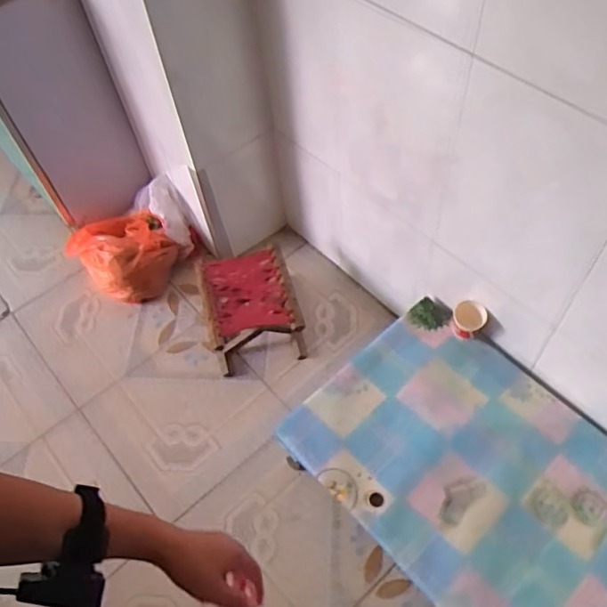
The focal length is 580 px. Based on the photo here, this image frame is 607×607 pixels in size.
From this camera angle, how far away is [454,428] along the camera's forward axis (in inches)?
45.17

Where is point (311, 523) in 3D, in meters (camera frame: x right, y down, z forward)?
(0.019, 0.492, 1.293)

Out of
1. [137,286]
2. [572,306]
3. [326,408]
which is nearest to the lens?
[572,306]

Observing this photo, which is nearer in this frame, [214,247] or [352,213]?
[352,213]

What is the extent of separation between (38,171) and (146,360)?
650 mm

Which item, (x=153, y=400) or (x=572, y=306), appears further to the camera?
(x=153, y=400)

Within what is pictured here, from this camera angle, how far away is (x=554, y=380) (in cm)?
117.7

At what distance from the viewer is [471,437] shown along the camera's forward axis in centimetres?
113.3

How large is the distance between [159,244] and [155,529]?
1.155 metres

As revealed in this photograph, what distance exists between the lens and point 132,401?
147.7cm

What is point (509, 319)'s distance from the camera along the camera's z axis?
1214 mm

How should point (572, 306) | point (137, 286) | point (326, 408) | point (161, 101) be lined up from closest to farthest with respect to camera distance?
1. point (572, 306)
2. point (326, 408)
3. point (161, 101)
4. point (137, 286)

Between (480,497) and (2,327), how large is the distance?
137.0 cm

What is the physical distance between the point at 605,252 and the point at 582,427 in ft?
1.346

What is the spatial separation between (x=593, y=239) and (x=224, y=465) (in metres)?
0.924

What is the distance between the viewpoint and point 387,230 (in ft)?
4.731

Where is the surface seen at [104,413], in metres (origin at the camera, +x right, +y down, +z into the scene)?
(-0.503, 0.278, 1.465)

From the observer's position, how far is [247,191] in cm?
158.2

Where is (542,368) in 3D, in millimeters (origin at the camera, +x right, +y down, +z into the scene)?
(489, 132, 1184)

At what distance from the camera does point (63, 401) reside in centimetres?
150.7

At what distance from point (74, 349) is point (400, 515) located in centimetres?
102.8

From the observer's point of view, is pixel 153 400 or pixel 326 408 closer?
pixel 326 408

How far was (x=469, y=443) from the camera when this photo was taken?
3.697ft
